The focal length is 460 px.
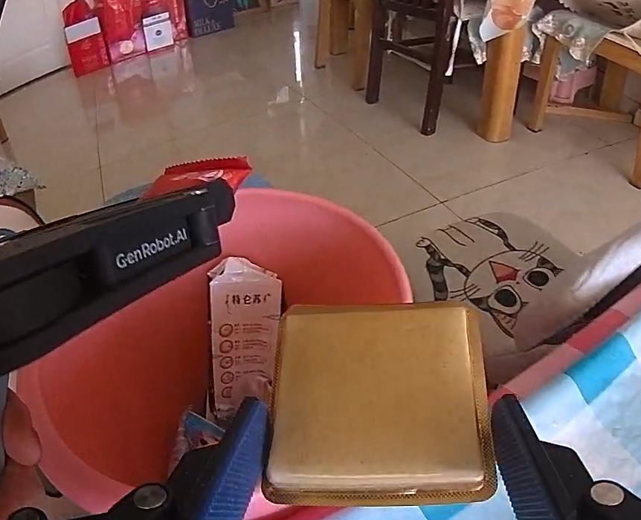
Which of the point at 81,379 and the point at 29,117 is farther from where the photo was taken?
the point at 29,117

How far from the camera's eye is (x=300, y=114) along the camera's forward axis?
5.387ft

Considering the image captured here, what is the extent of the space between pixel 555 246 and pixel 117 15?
276.6cm

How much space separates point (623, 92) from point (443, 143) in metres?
0.96

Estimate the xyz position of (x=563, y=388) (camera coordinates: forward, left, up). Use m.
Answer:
(0.228, -0.138, -0.073)

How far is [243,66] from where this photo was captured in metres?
2.15

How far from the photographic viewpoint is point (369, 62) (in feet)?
5.13

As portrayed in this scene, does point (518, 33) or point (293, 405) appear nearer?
point (293, 405)

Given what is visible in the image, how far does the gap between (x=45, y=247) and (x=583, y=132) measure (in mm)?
1785

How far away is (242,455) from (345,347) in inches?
1.91

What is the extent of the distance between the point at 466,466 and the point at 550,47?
60.34 inches

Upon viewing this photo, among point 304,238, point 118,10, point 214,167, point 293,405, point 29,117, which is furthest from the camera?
point 118,10

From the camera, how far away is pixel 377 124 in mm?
1522

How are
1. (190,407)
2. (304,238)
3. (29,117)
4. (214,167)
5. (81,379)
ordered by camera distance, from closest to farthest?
(214,167), (81,379), (304,238), (190,407), (29,117)

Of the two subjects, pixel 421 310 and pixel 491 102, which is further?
pixel 491 102

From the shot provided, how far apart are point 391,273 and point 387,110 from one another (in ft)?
4.83

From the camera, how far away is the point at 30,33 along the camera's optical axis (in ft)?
7.76

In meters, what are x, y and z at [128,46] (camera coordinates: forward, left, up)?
(2.483, 1.246, 1.343)

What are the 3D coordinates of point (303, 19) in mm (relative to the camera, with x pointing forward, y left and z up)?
(2814, 164, 1635)

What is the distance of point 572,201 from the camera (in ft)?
3.77

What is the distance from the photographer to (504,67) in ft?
4.03

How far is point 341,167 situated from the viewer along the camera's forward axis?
133.2 cm

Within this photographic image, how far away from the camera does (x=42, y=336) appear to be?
80mm
